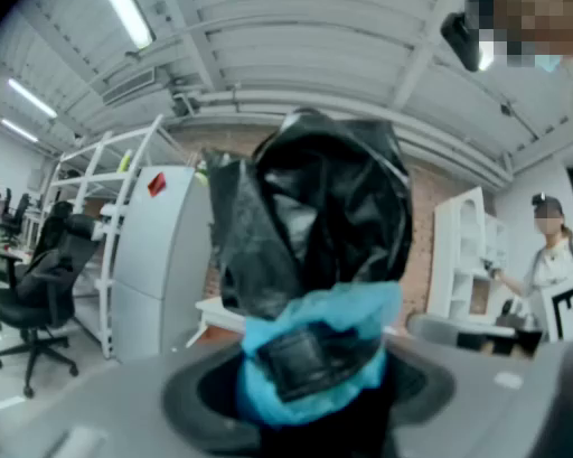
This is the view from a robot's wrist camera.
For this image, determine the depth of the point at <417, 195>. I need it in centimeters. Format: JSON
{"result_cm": 141.8}
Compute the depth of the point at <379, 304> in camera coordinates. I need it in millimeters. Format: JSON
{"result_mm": 63}
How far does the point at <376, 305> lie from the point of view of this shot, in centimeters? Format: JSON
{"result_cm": 6.3}
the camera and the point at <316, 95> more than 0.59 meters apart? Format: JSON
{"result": true}
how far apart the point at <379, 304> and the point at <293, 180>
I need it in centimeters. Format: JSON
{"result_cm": 7.8}
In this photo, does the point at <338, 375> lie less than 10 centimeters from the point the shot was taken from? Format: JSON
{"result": true}
